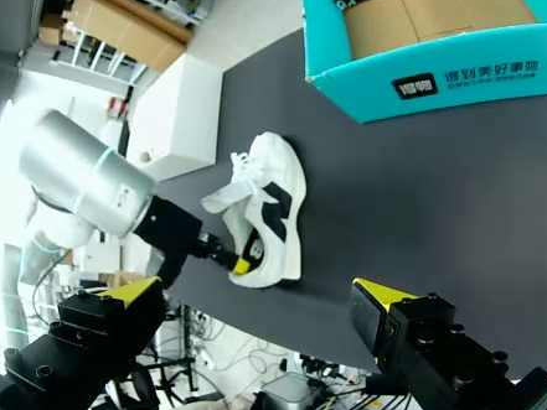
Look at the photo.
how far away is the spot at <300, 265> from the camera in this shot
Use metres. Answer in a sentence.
In camera coordinates, the spot at <300, 265> has a depth of 0.467m.
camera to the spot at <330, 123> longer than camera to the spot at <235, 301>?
No.
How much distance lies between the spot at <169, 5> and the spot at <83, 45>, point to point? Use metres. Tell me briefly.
Straight-line distance, the spot at <169, 5> to the spot at <83, 45>: 2.382m.
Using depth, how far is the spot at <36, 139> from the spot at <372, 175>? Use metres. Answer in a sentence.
A string stretched from the spot at <36, 139> to the spot at <372, 175> would measure 0.468m.
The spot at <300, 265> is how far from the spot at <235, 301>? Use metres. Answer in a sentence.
The estimated distance from the spot at <300, 265> to the spot at <235, 301> is 0.206m.
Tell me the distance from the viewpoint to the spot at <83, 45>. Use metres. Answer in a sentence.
The z-distance from the camera to the spot at <83, 45> is 3.227m.
